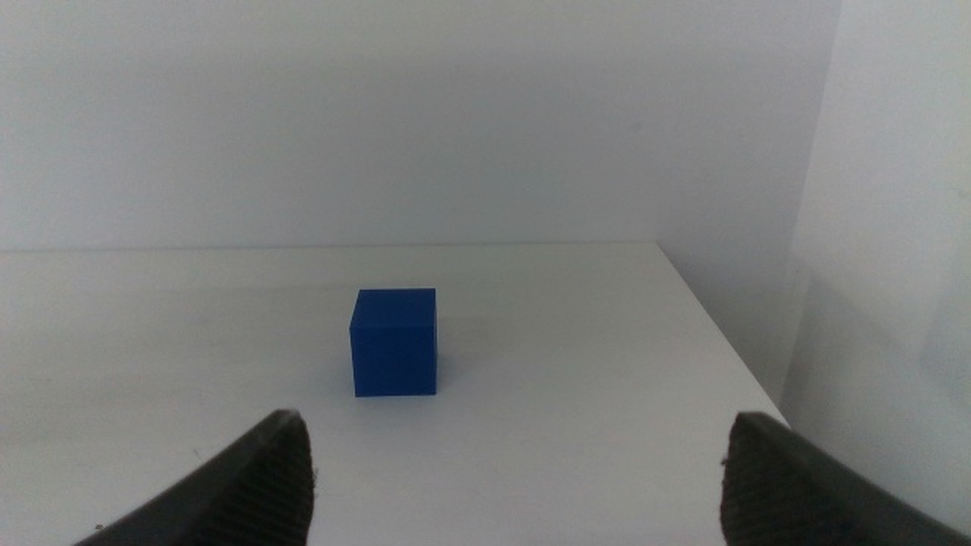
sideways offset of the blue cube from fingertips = 6.1cm left
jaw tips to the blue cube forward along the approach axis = 27.1cm
